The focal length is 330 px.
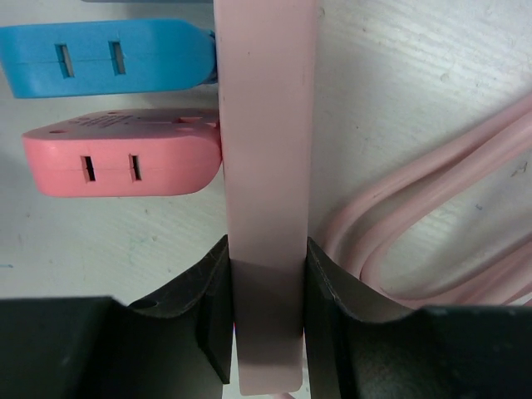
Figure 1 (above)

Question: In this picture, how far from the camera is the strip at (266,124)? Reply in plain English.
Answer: About 94 millimeters.

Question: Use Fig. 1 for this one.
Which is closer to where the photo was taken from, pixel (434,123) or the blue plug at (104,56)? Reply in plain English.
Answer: The blue plug at (104,56) is closest.

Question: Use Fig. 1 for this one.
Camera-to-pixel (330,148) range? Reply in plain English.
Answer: Maybe 139 millimeters.

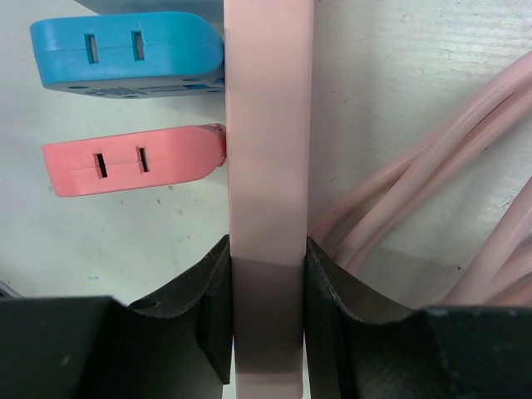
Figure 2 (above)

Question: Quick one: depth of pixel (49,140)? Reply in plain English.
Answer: Estimated at 246 millimeters.

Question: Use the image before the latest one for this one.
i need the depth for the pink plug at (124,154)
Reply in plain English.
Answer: 86 millimeters.

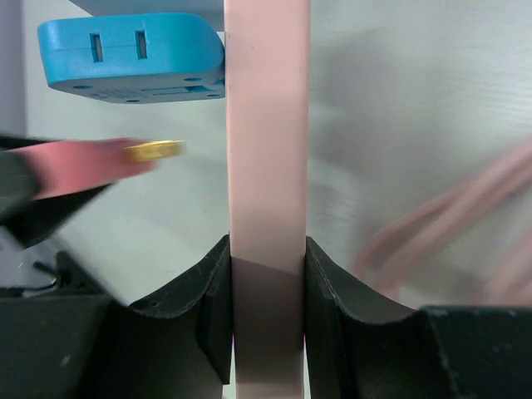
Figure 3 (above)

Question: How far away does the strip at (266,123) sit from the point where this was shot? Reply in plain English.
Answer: That's 105 millimeters.

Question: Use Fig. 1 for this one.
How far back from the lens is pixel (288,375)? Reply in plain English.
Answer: About 132 millimeters from the camera.

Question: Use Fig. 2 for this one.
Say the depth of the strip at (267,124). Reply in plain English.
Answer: Looks like 104 millimeters.

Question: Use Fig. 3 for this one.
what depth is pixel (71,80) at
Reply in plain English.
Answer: Somewhere near 91 millimeters.

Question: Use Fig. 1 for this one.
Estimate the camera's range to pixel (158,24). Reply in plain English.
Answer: I'd estimate 76 millimeters.

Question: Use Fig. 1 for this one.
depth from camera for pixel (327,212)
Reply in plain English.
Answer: I'd estimate 150 millimeters.

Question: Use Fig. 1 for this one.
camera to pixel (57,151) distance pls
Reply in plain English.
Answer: Roughly 85 millimeters from the viewpoint.

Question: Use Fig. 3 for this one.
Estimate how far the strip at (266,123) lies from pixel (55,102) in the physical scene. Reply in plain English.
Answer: About 464 millimeters apart.

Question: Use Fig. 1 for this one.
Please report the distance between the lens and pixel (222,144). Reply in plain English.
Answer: Roughly 96 millimeters.

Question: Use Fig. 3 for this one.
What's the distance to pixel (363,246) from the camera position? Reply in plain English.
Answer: Roughly 194 millimeters.

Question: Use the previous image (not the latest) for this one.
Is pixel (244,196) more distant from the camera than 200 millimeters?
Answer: No.

